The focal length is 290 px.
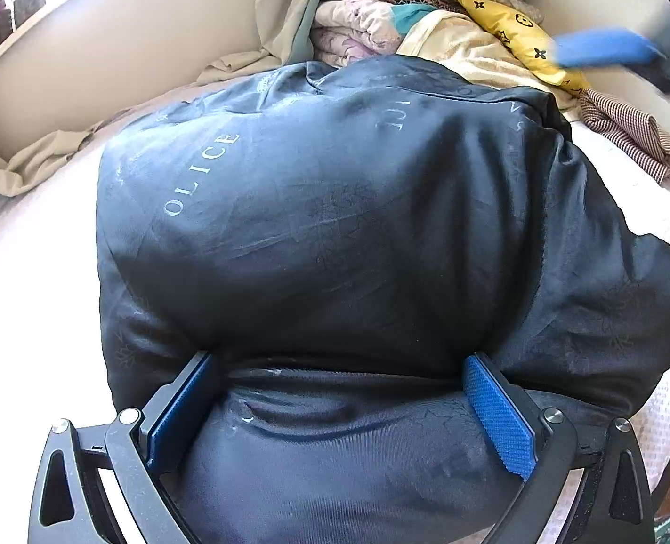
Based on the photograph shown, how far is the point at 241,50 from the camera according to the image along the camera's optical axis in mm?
664

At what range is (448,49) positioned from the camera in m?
0.40

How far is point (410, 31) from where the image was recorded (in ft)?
1.34

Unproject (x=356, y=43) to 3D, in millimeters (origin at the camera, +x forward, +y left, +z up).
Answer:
(500, -44, 512)

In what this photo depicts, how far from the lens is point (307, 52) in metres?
0.59

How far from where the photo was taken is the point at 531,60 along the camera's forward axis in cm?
34.0

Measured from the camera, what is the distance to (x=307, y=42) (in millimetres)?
568

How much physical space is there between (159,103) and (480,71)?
76.4 cm

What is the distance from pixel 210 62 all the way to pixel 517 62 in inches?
32.31

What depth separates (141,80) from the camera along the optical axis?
57.4cm

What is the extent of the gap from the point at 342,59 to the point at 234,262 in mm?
685

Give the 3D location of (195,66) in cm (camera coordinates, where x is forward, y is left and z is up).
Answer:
(63.5, 42.4, 62.0)

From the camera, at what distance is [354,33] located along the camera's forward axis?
1.580ft
